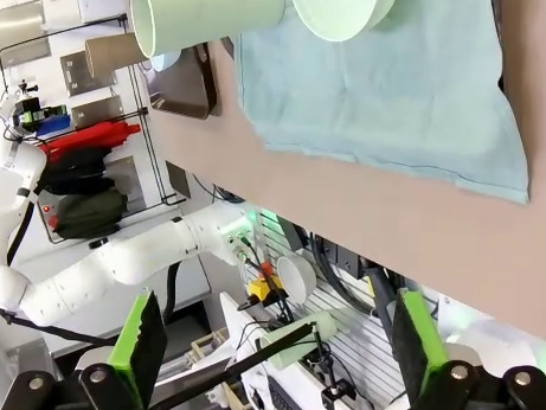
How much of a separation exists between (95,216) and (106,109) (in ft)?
3.648

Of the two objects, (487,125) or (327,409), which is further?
(327,409)

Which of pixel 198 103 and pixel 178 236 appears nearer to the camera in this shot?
pixel 198 103

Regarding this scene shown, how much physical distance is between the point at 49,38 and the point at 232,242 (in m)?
3.658

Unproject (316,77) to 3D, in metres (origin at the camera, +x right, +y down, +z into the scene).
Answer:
(0.047, -0.137, 0.449)

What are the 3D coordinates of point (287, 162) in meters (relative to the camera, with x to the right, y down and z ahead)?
(0.020, -0.058, 0.591)

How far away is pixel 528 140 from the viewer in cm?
27.2

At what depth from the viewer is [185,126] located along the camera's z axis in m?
0.928

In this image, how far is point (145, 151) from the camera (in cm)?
443.6

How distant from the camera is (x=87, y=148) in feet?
13.058

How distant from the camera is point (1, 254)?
1081 mm

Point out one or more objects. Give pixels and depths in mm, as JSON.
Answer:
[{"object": "teal mat", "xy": [409, 104], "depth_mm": 342}]

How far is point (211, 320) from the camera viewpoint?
5.565 meters

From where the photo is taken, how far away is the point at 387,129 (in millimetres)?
368

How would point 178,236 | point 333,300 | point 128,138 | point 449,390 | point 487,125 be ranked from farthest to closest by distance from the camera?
point 128,138 > point 178,236 > point 333,300 > point 487,125 > point 449,390

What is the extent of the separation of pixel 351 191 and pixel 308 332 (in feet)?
1.613

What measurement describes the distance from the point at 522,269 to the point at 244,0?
37.8 centimetres

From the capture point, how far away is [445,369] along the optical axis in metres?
0.097
